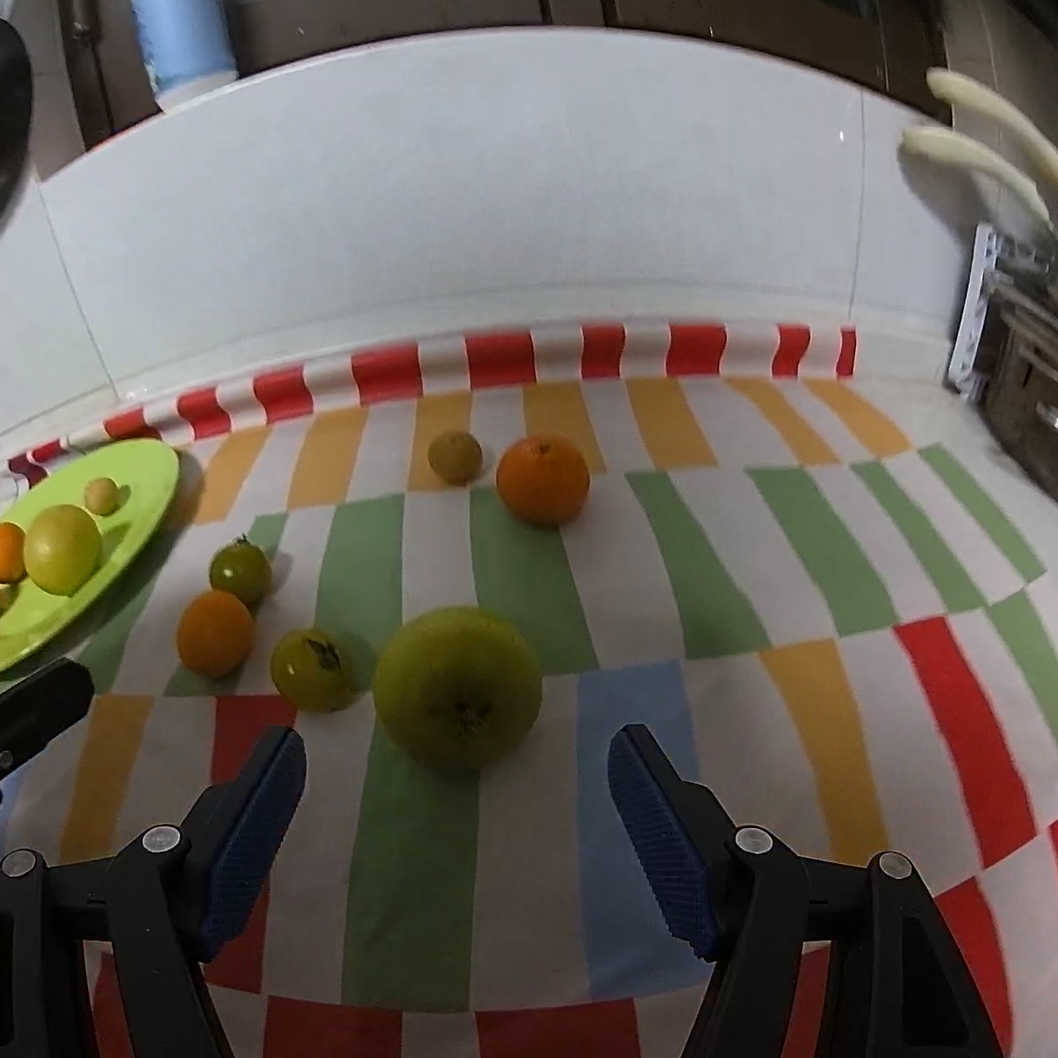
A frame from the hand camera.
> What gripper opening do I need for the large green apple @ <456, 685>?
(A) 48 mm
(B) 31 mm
A
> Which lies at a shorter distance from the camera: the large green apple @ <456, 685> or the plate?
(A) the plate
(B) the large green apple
B
